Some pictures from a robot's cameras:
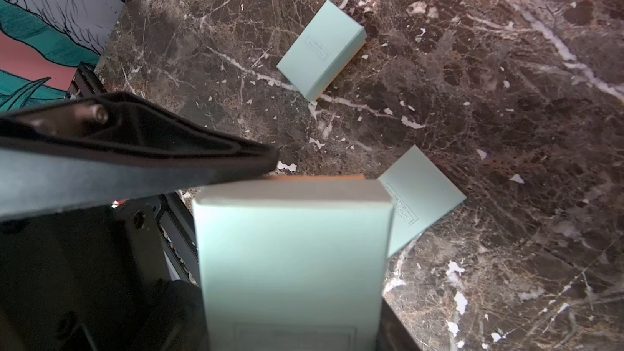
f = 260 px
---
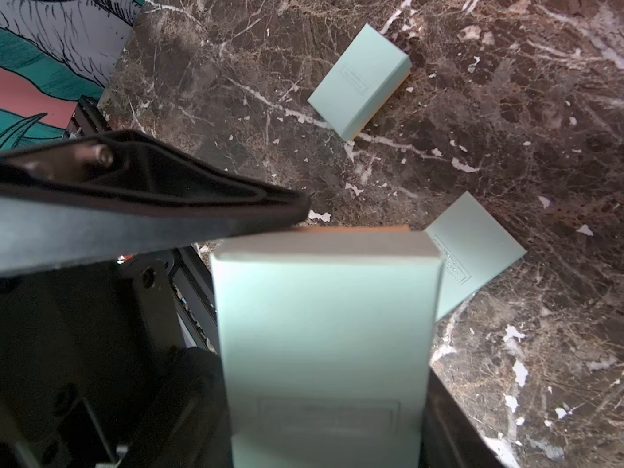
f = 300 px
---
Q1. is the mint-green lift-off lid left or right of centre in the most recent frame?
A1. Right

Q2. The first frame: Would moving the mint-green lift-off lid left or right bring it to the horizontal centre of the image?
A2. Left

